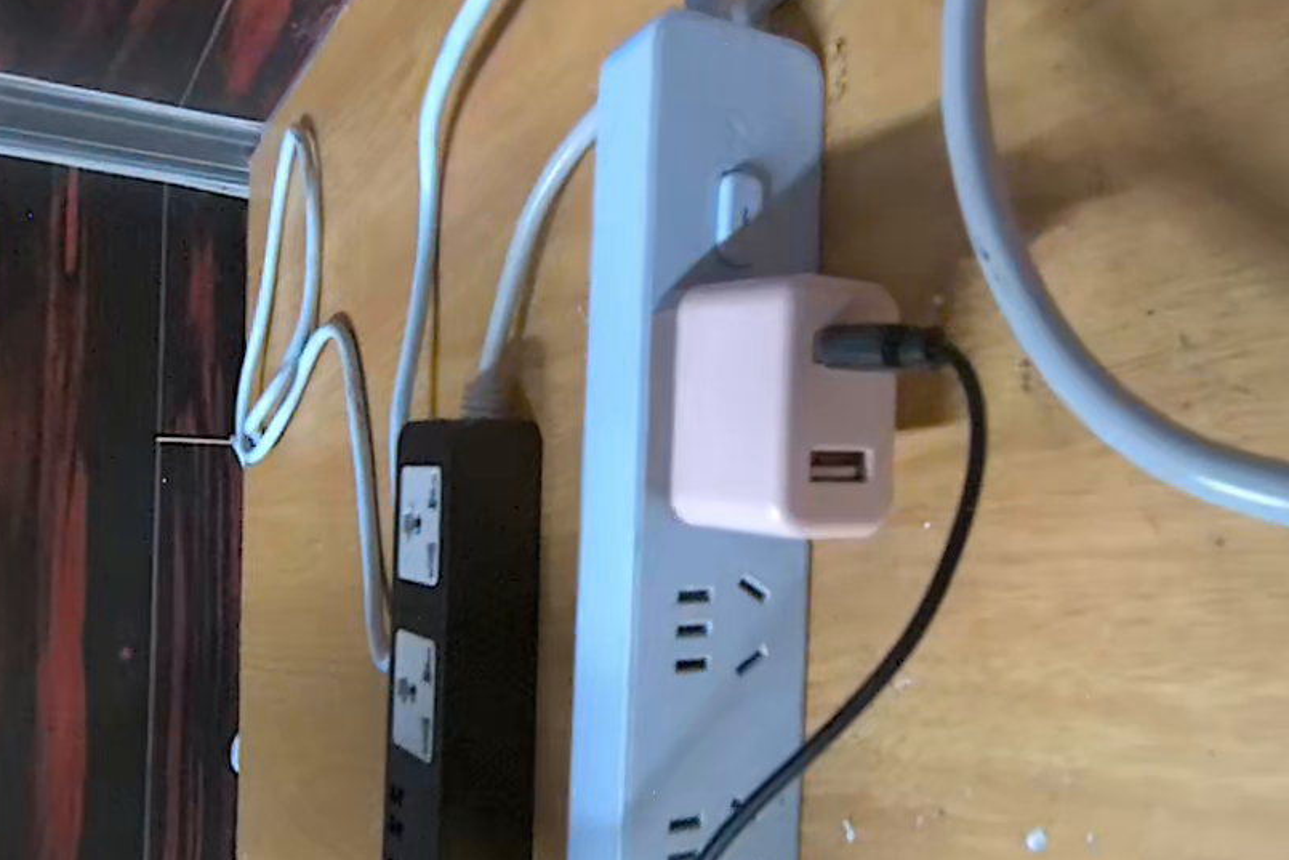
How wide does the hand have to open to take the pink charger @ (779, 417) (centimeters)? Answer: Approx. 3.9 cm.
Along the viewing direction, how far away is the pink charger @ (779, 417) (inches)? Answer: Approx. 6.8 in.
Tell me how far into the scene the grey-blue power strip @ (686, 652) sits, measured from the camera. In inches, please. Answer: Approx. 8.1 in.
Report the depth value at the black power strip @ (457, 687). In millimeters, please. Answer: Approx. 318 mm.
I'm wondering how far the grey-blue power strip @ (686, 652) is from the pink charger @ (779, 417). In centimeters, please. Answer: Approx. 5.5 cm.
